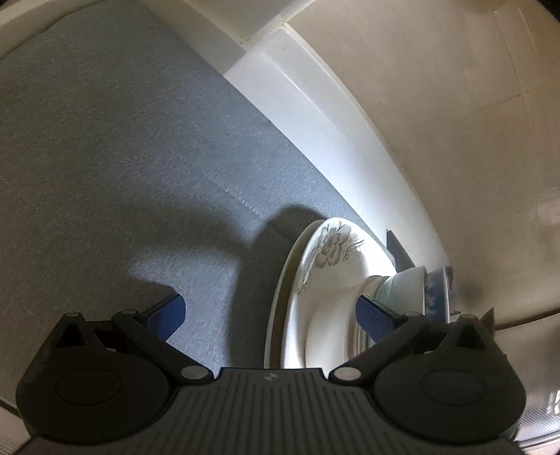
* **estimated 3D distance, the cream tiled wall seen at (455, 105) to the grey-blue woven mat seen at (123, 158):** 43 cm.
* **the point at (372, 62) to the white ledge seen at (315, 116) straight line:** 14 cm.
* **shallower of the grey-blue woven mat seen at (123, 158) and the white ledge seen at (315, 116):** The grey-blue woven mat.
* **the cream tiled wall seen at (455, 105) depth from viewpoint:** 30 cm.
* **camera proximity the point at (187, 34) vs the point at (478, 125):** The point at (187, 34).
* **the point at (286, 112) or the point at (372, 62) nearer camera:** The point at (286, 112).
